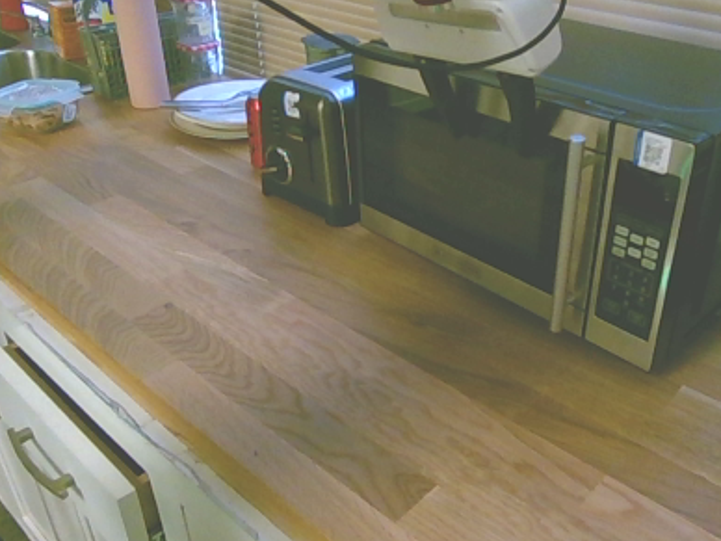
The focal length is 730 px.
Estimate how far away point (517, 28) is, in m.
0.565
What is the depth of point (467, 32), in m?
0.622
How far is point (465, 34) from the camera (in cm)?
62.5
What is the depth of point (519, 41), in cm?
57.8
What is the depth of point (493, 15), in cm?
58.8
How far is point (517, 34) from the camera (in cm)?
57.0
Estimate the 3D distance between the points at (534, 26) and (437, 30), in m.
0.113
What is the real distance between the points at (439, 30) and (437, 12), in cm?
1.7
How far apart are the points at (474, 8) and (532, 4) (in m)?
0.056
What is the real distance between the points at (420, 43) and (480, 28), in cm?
9.2
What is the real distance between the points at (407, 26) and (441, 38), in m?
0.045
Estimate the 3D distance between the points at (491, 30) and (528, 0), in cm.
4.6
